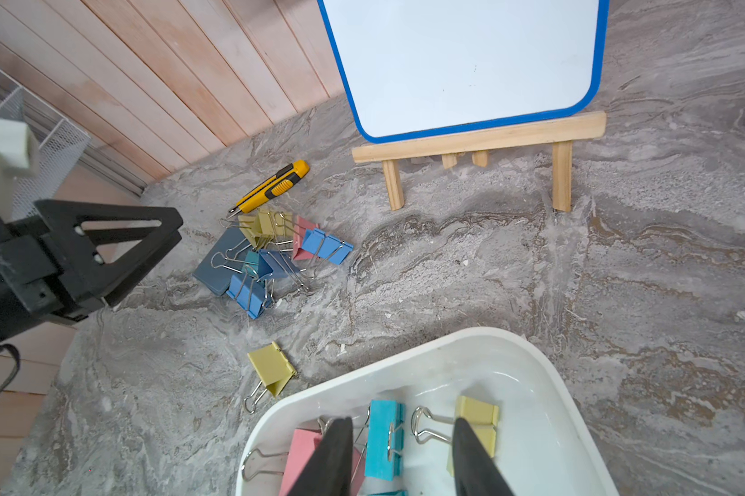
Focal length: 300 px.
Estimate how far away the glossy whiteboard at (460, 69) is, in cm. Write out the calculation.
Real size ≈ 21.9 cm
Endpoints: (339, 69), (600, 69)
Size in pixels = 600 - 339 = 261 px
Distance from the camera = focal length · real size / size in pixels = 300 · 21.9 / 261 = 25.2 cm
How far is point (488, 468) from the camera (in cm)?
7.0
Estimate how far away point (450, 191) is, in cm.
36.3
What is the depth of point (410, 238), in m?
0.36
